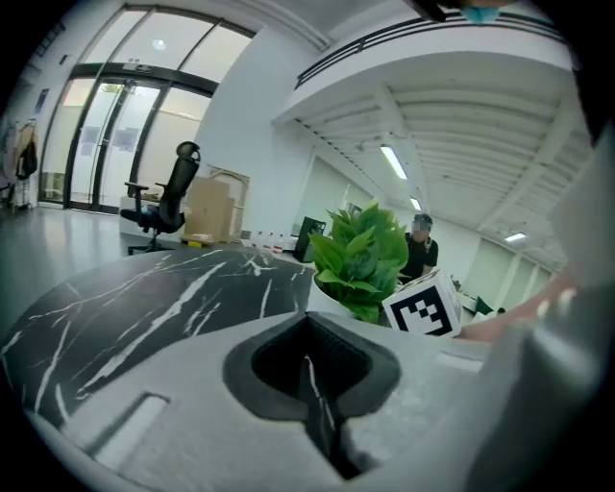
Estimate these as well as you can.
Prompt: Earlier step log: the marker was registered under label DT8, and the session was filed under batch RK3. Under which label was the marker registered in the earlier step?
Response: The marker was registered under label DT8.

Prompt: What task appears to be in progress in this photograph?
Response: A gripper appears to be in use at a tabletop, although the exact task is not clear from this single view.

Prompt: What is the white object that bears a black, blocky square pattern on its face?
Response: It is a white box or cube bearing a printed fiducial-style marker.

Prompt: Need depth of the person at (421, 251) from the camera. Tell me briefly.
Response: I'd estimate 1.27 metres.

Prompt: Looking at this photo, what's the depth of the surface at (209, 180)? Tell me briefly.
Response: That's 2.01 metres.

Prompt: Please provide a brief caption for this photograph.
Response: Wide-angle gripper view of a bright workspace

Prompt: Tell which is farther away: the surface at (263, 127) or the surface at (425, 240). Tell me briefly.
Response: It would be the surface at (263, 127).

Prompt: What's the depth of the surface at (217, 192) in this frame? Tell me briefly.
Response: Roughly 2.13 metres.

